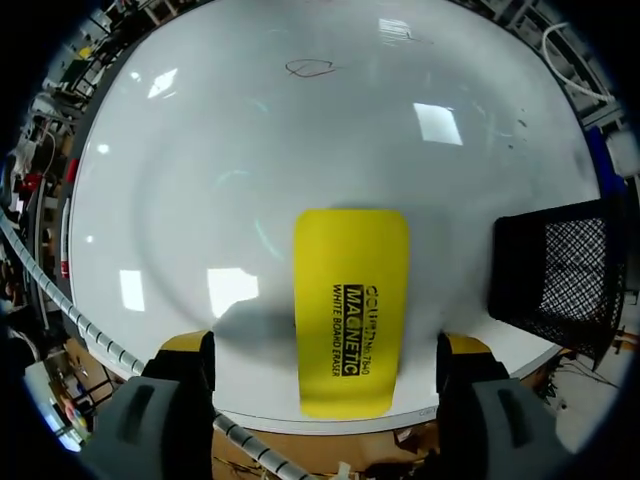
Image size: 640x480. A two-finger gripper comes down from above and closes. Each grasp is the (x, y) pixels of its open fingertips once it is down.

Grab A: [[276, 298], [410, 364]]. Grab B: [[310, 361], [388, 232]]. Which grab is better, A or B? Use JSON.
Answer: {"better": "A", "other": "too_narrow"}

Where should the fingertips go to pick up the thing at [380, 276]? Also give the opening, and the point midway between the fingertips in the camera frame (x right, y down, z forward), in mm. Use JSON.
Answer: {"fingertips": [[281, 319], [411, 317]], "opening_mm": 70, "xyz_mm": [12, 40, 105]}

